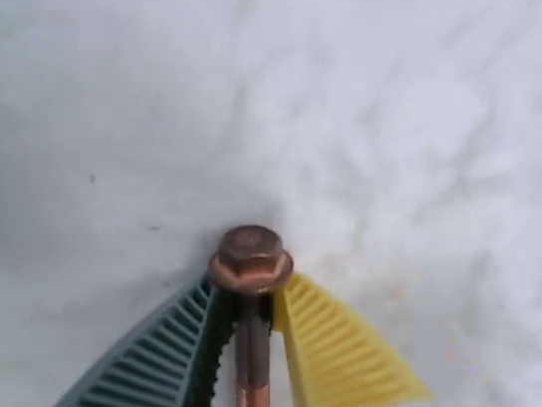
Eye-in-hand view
### From the camera's point of view, is the surface at (178, 359) or the surface at (351, 300) farther away?
surface at (351, 300)

### How far away does the surface at (375, 218) sit from the point where this was shot? [mm]
116

### From the camera's point of view, is the copper bolt at (250, 261) more than 200mm away? Reply YES or NO.
NO

### How much distance separates the camera from the surface at (361, 130)? [mm]
106

### 300mm — is the surface at (302, 209) closer than that to the camera? Reply YES or NO.
YES

